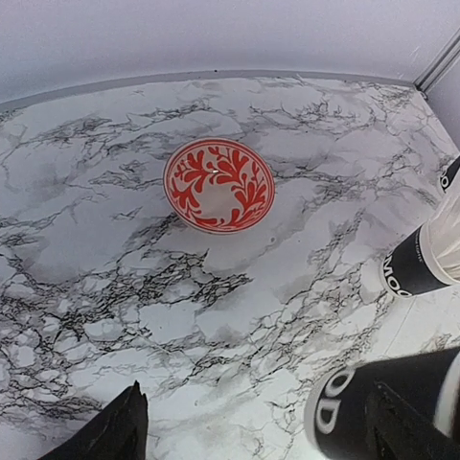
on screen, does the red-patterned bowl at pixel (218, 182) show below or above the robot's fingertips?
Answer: Above.
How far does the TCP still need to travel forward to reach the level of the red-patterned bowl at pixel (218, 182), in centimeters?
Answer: Approximately 30.1 cm.
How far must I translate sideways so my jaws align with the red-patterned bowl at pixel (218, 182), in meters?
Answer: 0.042 m to the left.
